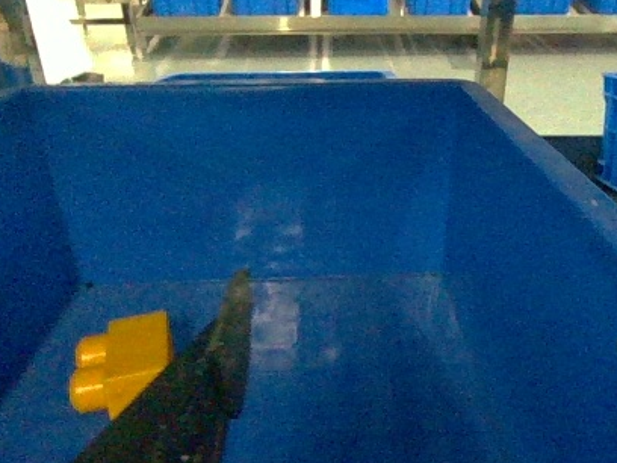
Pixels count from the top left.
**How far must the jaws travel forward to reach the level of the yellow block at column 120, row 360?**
About 0.189 metres along the axis.

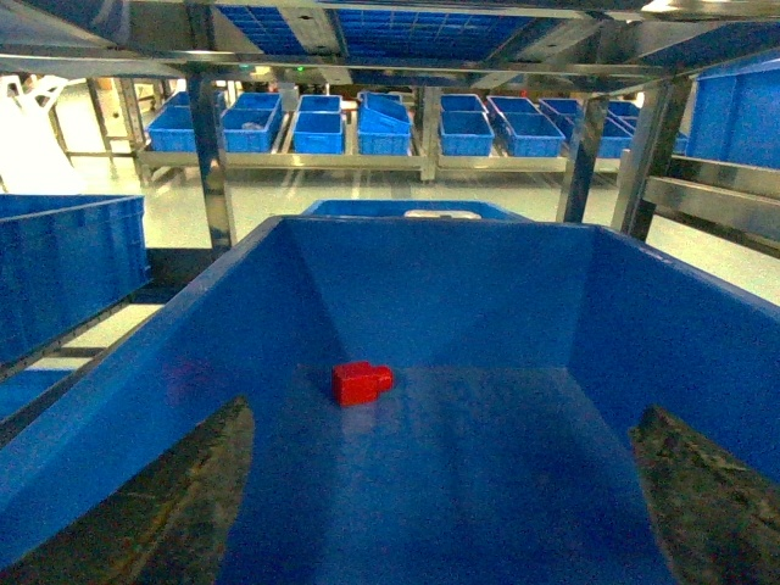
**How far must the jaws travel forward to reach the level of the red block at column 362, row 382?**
About 0.297 metres along the axis.

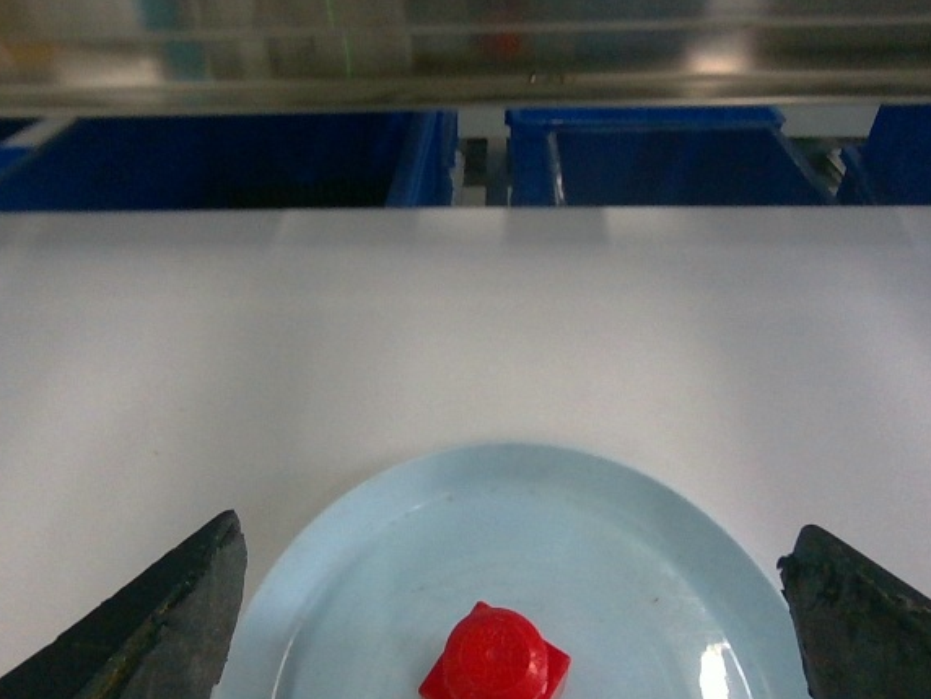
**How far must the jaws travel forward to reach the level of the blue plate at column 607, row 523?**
About 0.114 metres along the axis.

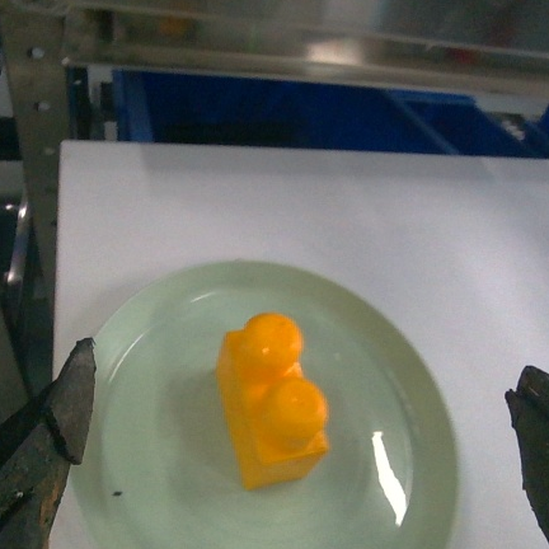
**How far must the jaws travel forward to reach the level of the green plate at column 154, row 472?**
About 0.077 metres along the axis.

